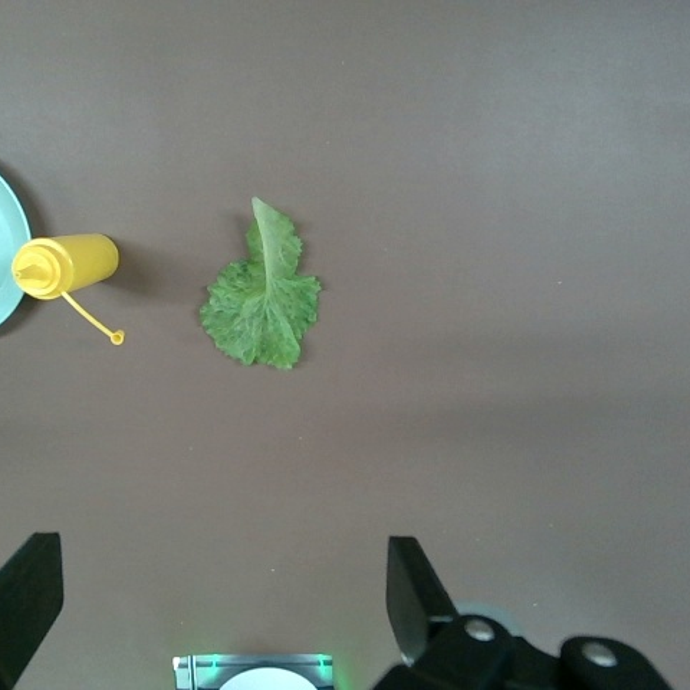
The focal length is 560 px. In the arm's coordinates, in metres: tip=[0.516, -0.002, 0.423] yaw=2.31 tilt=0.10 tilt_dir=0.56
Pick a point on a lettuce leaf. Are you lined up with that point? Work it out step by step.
Lettuce leaf: at (263, 299)
Going straight down, the gripper lands at: (258, 319)
Gap right in the picture ≈ 0.005 m
Gap up in the picture ≈ 0.021 m
Picture right, in the arm's axes = (cos(yaw), sin(yaw)) = (cos(2.31), sin(2.31)) = (-0.674, 0.739)
Picture up, in the arm's axes = (-sin(yaw), cos(yaw)) = (-0.739, -0.674)
Move = gap right · picture right + gap up · picture up = 0.005 · (-0.674, 0.739) + 0.021 · (-0.739, -0.674) = (-0.019, -0.010) m
New position = tip + move = (0.516, -0.002) + (-0.019, -0.010) = (0.497, -0.012) m
Distance to move = √((-0.019)² + (-0.010)²) = 0.021 m
Lined up (within 0.02 m)? 0.021 ≥ 0.02, so no
